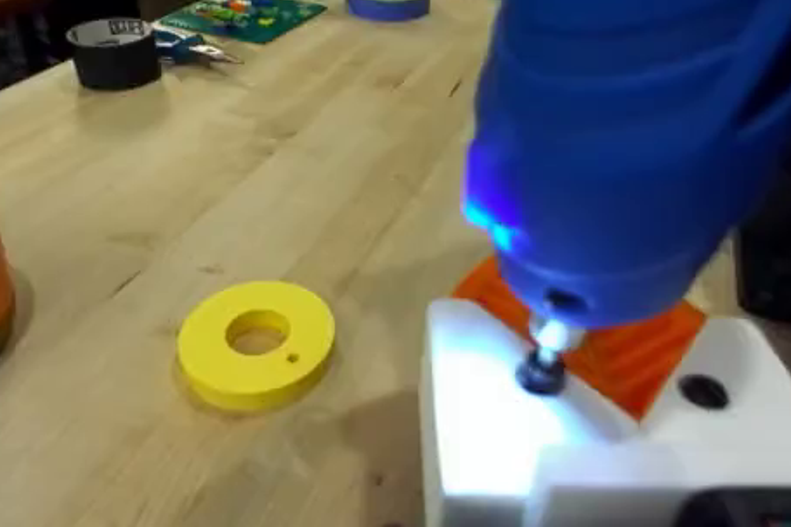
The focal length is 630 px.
(1) i wonder if the black tape roll seen at x=118, y=49 is wider than 10cm
Solution: nope
(2) Please compare the black tape roll seen at x=118, y=49 and the screwdriver and say which is nearer to the camera.
Solution: The closer one is the screwdriver.
(3) Depth of the blue tape roll seen at x=391, y=9 from the viewer, in centimetres?
Solution: That's 86.1cm.
